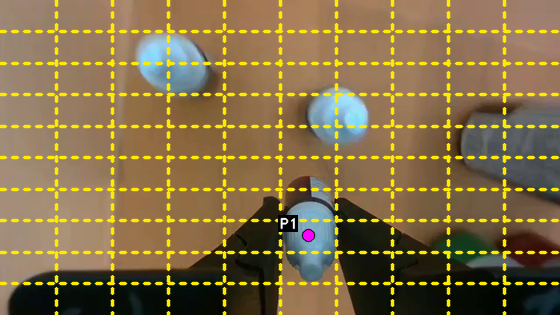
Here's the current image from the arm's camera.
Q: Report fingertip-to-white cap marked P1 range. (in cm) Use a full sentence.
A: From the fingertips, the distance to the white cap marked P1 comes to 2.3 cm.
